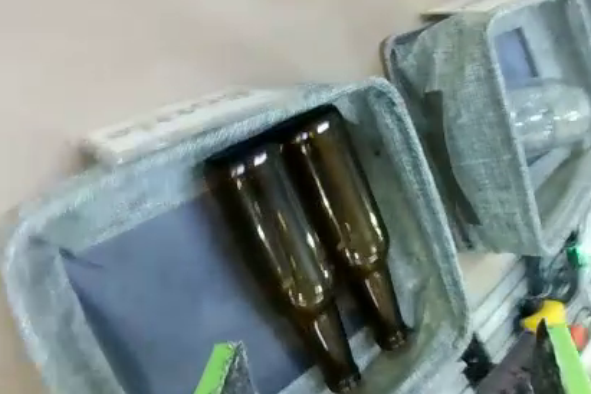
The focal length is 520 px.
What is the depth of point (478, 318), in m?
0.733
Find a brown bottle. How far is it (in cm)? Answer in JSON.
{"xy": [248, 176], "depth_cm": 32.2}
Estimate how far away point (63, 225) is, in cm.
28.1
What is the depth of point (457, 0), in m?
0.513
